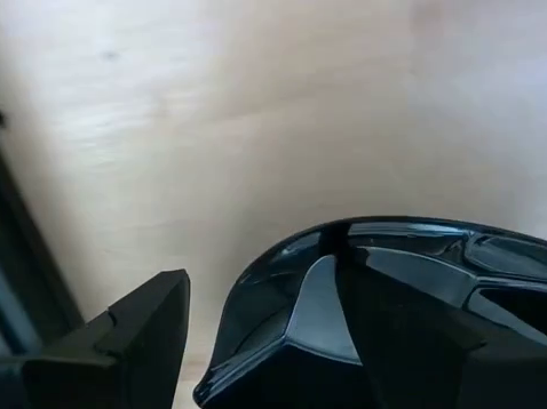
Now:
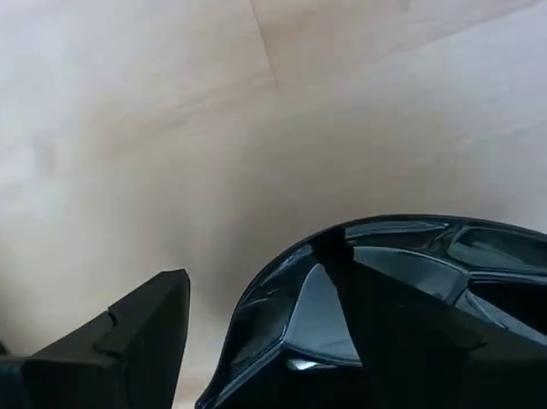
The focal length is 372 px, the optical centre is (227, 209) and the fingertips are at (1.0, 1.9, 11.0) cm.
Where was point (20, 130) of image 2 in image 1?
[140, 79]
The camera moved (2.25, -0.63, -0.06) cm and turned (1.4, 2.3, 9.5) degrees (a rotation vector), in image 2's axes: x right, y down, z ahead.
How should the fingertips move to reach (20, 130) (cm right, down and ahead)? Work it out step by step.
Match in image 1: (140, 79)
Lens distortion: small
With the camera's turn undone = (140, 79) rotated by (-1.4, -2.3, -9.5) degrees = (105, 105)
Parallax in x = 105 - 20 = 85 px
Pixels from centre = 105 - 227 = -122 px
Depth = (focal length · move right - pixels from centre · move ahead) / parallax = (372 · 2.25 - (-122) · (-0.06)) / 85 = (837 - 7.32) / 85 = 829.68 / 85 = 9.8 cm
Right of the camera = (x - centre x) · depth / focal length = (20 - 227) · 9.8 / 372 = -5.5 cm
Down from the camera = (y - centre y) · depth / focal length = (130 - 209) · 9.8 / 372 = -2.1 cm
Offset = (right, down, depth) - fingertips = (-5.5, -2.1, 9.8) - (1.0, 1.9, 11.0) = (-6.5, -4.0, -1.2) cm
Between the fingers? no
